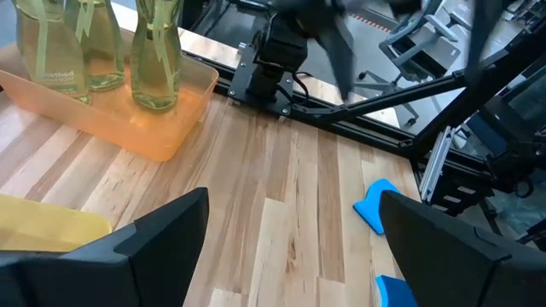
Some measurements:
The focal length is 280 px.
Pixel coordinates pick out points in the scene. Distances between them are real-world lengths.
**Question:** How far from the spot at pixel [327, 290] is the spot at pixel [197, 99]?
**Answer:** I get 38.5 cm.

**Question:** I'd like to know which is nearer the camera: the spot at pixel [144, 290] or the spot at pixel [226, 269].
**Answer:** I'd say the spot at pixel [144, 290].

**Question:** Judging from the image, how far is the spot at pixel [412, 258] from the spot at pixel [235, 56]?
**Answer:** Around 63.1 cm, point to point.

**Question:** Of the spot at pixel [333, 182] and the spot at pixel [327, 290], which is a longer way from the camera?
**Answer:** The spot at pixel [333, 182] is the more distant one.

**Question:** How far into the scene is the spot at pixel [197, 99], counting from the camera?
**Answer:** It's roughly 51.3 cm from the lens.

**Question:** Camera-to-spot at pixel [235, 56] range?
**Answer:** Its depth is about 64.3 cm.

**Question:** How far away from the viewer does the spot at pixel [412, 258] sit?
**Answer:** Looks like 8.7 cm.

